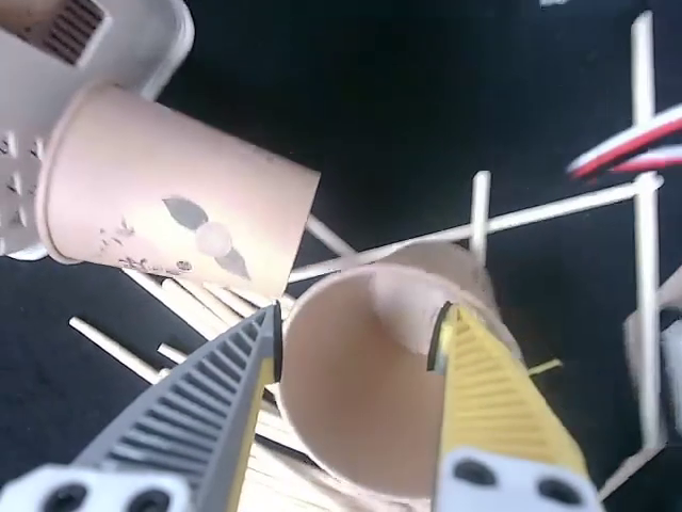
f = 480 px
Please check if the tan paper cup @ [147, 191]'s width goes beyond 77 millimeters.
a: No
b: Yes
a

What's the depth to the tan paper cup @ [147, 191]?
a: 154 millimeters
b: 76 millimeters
a

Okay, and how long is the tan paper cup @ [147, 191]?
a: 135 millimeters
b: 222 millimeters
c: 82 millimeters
c

